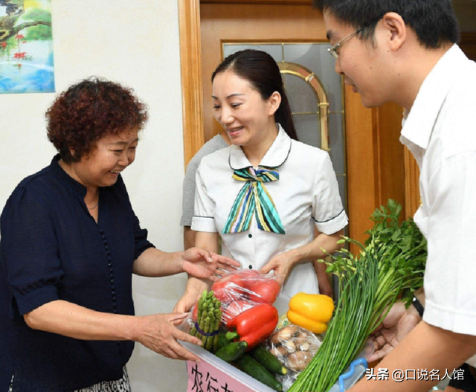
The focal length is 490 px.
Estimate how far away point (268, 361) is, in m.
1.048
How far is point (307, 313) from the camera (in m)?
1.115
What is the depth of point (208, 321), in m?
1.092
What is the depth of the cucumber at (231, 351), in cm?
103.6
